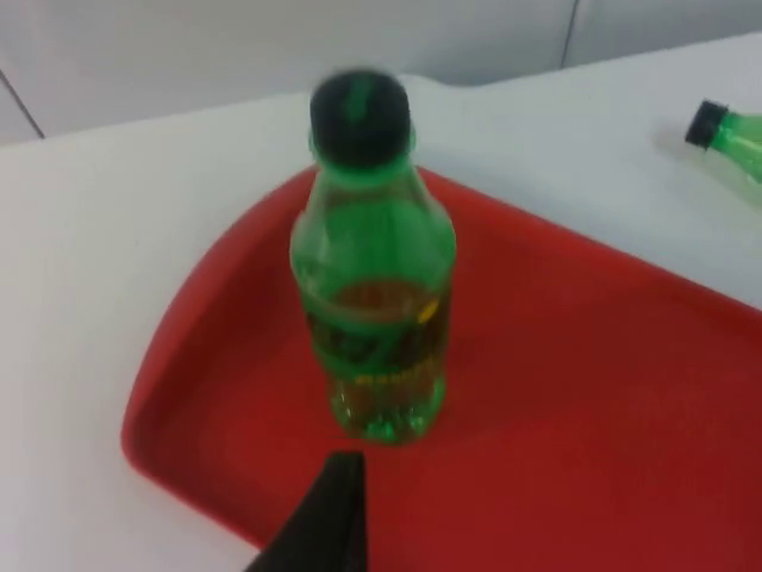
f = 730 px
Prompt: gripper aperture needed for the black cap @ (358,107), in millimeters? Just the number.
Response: 28

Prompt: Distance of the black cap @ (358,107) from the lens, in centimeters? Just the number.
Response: 20.6

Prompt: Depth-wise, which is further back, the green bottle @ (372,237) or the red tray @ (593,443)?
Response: red tray

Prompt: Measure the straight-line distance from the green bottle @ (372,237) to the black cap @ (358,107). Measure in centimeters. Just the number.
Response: 5.2

